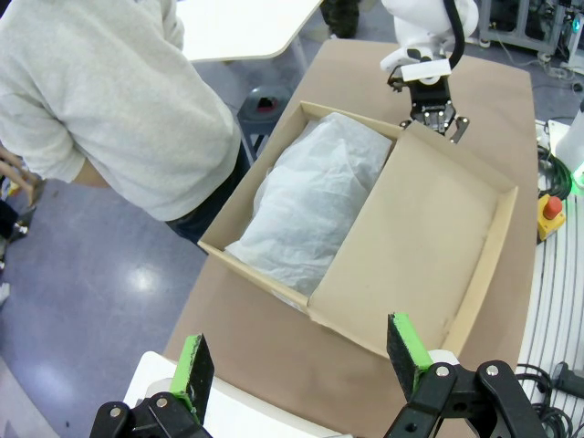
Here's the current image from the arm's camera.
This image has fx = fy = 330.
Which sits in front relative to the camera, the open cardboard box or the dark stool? That would be the open cardboard box.
